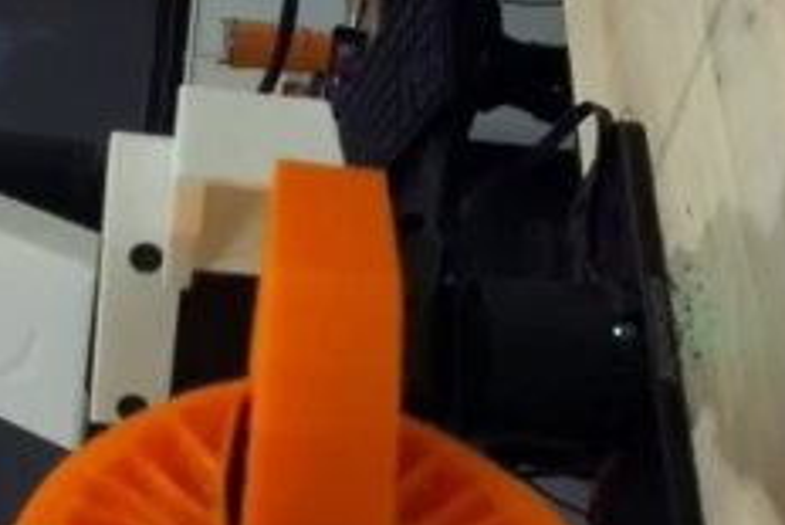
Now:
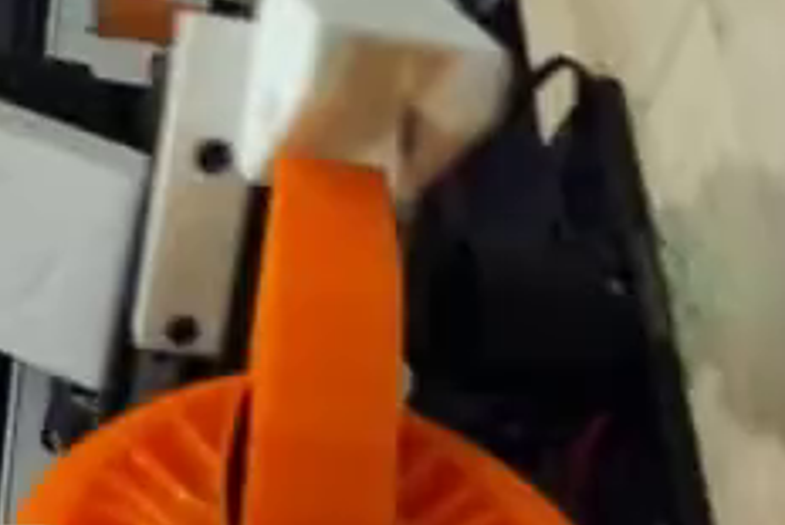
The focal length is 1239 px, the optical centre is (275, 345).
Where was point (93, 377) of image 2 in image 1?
[78, 434]
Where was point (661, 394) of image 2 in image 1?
[664, 438]
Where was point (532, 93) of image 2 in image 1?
[574, 136]
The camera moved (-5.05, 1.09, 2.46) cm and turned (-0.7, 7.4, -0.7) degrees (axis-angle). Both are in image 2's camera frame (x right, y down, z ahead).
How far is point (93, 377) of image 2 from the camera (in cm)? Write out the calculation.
Same point in image 1: (78, 434)
Lens distortion: small
Without the rotation = (78, 434) rotated by (0.7, -7.4, 0.7) degrees = (-91, 418)
Parallax in x = -91 − 93 = -184 px
Pixels from centre = -91 − 275 = -366 px
Depth = (focal length × move right − pixels from centre × move ahead) ÷ parallax = (1239 × (-5.05) − (-366) × 2.46) ÷ (-184) = (-6256.95 − (-900.36)) ÷ (-184) = -5356.59 ÷ (-184) = 29.1 cm
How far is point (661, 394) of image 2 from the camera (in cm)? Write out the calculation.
Same point in image 1: (664, 438)
Lens distortion: small
Without the rotation = (664, 438) rotated by (0.7, -7.4, 0.7) degrees = (493, 424)
Parallax in x = 493 − 661 = -168 px
Pixels from centre = 493 − 275 = 218 px
Depth = (focal length × move right − pixels from centre × move ahead) ÷ parallax = (1239 × (-5.05) − 218 × 2.46) ÷ (-168) = (-6256.95 − 536.28) ÷ (-168) = -6793.23 ÷ (-168) = 40.4 cm
